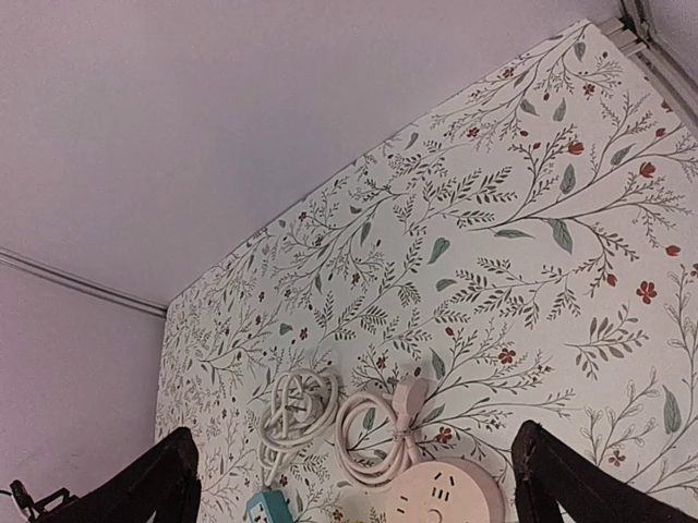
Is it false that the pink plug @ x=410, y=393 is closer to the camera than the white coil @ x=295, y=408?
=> no
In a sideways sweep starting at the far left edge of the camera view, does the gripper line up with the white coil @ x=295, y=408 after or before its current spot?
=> before
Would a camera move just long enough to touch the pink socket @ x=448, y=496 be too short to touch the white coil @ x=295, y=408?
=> yes
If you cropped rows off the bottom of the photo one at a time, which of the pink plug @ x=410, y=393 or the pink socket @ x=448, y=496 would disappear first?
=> the pink socket
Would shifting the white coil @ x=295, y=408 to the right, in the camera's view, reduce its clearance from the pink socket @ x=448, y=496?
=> yes
